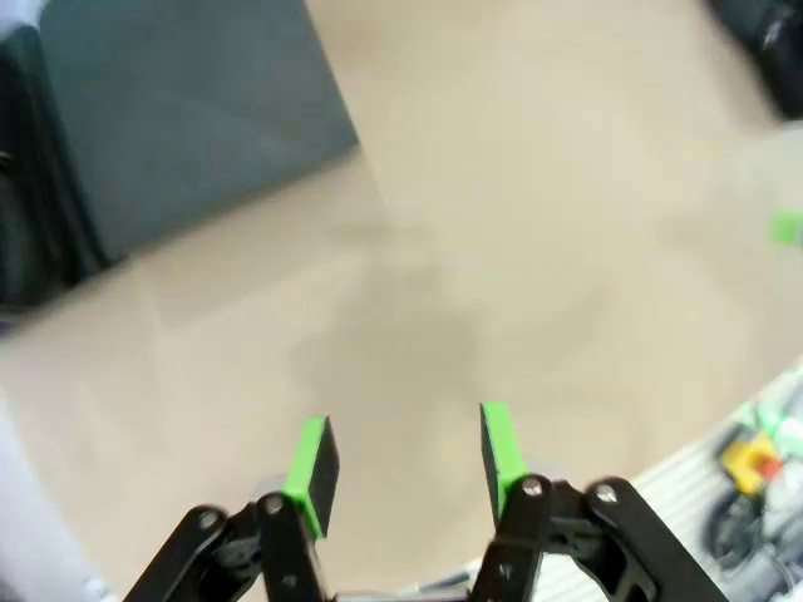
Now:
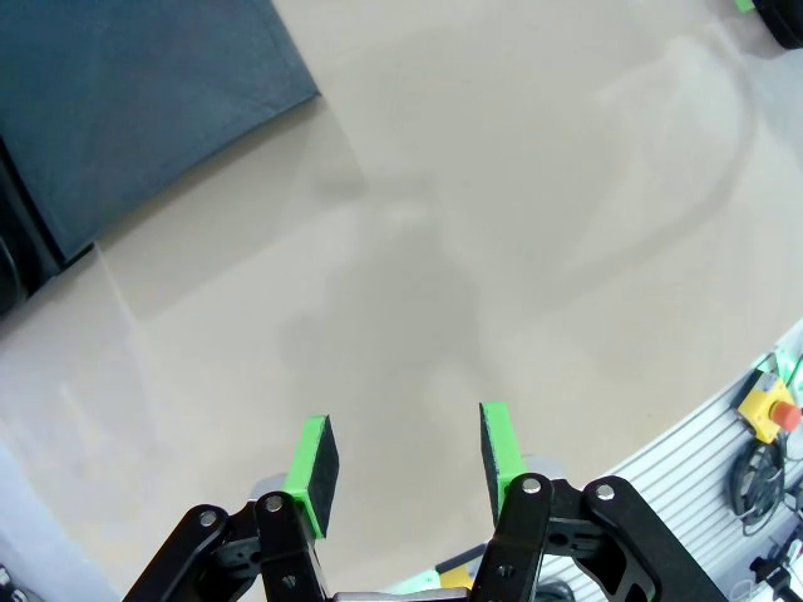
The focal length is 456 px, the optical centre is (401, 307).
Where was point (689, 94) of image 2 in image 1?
[686, 162]
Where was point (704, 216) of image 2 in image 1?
[692, 275]
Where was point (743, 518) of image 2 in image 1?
[721, 562]
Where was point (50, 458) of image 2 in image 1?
[58, 451]
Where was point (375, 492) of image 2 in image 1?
[372, 510]
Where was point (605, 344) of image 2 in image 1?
[594, 387]
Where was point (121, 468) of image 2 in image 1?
[129, 467]
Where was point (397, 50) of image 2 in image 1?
[427, 107]
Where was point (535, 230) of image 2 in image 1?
[537, 279]
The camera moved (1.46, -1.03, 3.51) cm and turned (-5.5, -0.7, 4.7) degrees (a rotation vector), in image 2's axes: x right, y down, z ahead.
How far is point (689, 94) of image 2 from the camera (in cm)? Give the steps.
Match in image 1: (686, 162)
Lens distortion: too large to triangulate
Depth ≈ 33.1 cm
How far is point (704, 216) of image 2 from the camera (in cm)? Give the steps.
Match in image 1: (692, 275)
Lens distortion: too large to triangulate
Depth ≈ 35.0 cm
